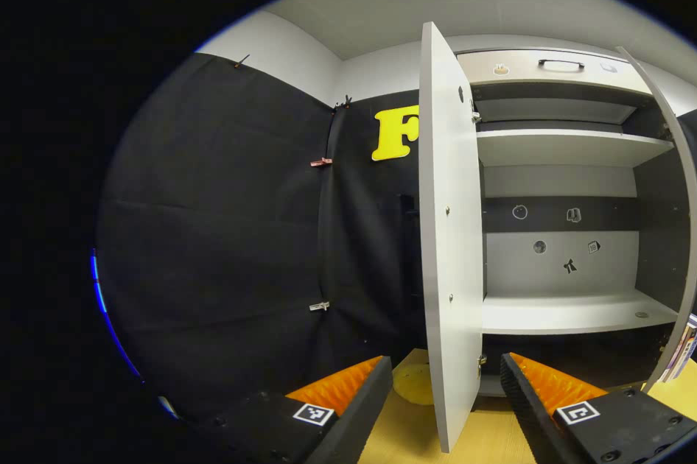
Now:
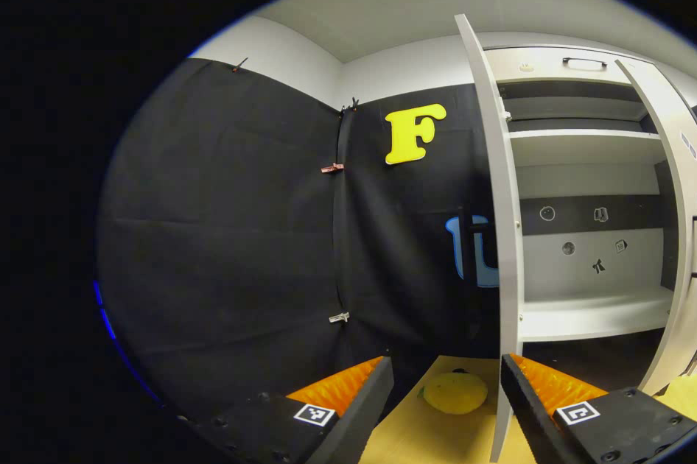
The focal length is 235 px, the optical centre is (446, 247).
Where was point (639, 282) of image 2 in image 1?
[612, 283]
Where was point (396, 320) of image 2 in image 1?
[373, 311]
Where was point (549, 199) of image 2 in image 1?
[523, 198]
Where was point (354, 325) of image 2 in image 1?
[334, 315]
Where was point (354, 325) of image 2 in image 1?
[334, 314]
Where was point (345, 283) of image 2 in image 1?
[327, 273]
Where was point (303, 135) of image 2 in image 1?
[296, 131]
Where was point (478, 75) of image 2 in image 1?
[424, 79]
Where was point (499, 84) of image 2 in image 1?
[474, 86]
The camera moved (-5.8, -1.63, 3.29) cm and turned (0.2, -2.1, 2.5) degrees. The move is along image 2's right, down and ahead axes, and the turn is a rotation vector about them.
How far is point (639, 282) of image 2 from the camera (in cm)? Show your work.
In image 1: (612, 283)
Lens distortion: too large to triangulate
Depth: about 56.9 cm
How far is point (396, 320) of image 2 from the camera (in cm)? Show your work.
In image 1: (373, 311)
Lens distortion: too large to triangulate
Depth: about 95.9 cm
